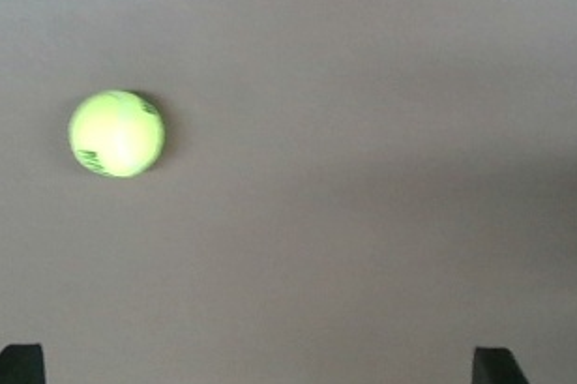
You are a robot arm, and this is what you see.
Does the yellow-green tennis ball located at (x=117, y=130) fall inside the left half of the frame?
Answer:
yes
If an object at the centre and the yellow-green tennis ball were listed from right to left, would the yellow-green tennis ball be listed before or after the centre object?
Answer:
after
